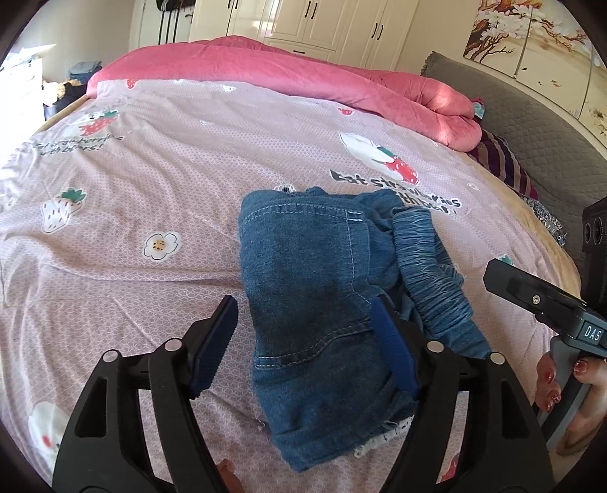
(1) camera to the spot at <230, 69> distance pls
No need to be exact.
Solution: about 48 cm
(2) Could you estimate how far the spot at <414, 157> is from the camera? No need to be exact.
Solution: about 44 cm
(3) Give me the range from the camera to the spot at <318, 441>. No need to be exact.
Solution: about 8 cm
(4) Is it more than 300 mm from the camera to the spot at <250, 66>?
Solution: yes
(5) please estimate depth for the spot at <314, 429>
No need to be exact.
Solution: about 8 cm
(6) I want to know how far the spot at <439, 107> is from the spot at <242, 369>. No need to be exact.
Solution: about 121 cm
